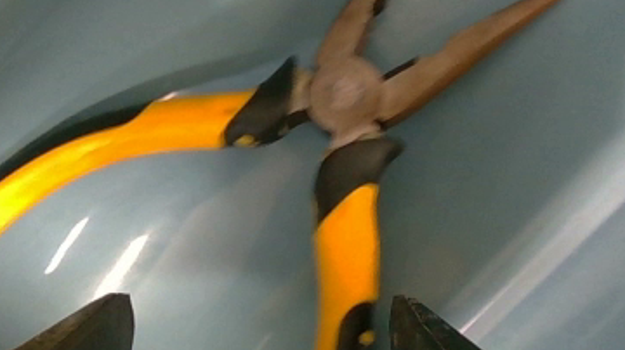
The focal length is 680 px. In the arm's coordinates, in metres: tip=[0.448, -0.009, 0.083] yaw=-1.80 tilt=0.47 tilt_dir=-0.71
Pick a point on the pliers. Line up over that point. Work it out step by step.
Pliers: pixel (344, 96)
Going straight down, the gripper lands at: (223, 216)
Gap right in the image ≈ 0.027 m
Gap up in the image ≈ 0.039 m
Image right, in the arm's axes = (cos(yaw), sin(yaw)) = (cos(-1.80), sin(-1.80)) = (-0.227, -0.974)
Image up, in the arm's axes = (-sin(yaw), cos(yaw)) = (0.974, -0.227)
Move = gap right × image right + gap up × image up = 0.027 × (-0.227, -0.974) + 0.039 × (0.974, -0.227) = (0.032, -0.035) m
Target = tip + move = (0.448, -0.009) + (0.032, -0.035) = (0.480, -0.044) m
Distance to move = √(0.032² + (-0.035)²) = 0.047 m
Lined up before moving (within 0.02 m)? 0.047 ≥ 0.02, so no
